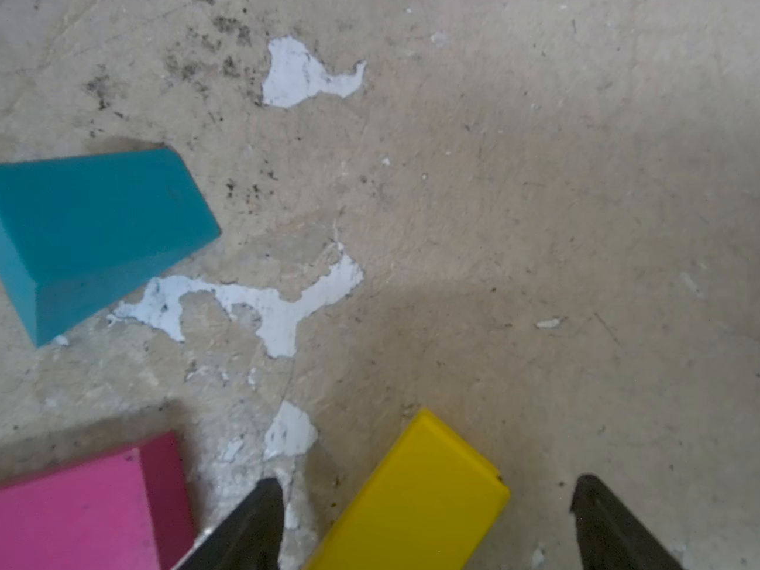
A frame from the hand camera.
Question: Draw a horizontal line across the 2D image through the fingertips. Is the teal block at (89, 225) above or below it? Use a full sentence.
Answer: The teal block at (89, 225) appears above the fingertips in the 2D image.

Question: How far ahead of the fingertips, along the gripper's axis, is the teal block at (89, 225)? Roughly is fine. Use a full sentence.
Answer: Projected onto the approach axis, the distance from the fingertips to the teal block at (89, 225) comes to 1 in.

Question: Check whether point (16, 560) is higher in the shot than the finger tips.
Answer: No.

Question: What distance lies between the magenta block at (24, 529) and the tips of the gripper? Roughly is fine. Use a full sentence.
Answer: The Euclidean distance from the gripper fingertips to the magenta block at (24, 529) is 4 in.

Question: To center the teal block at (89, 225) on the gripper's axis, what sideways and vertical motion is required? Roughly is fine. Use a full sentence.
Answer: The alignment correction needed for the teal block at (89, 225) in the tool frame is 3 in to the left and 2 in up.

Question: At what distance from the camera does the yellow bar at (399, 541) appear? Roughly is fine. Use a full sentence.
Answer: The yellow bar at (399, 541) sits 4 in from the camera.

